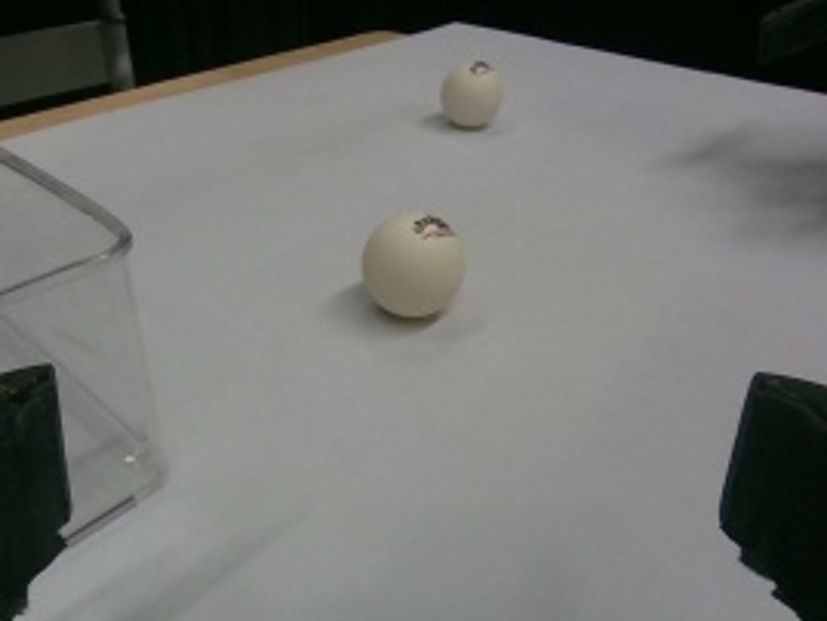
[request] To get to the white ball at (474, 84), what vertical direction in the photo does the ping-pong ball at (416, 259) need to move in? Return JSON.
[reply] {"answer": "up"}
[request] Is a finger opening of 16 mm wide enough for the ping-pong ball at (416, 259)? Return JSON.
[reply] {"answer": false}
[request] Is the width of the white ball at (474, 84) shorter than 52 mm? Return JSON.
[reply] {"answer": true}
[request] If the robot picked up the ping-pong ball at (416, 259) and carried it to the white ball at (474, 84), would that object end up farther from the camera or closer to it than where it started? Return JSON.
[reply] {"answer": "farther"}
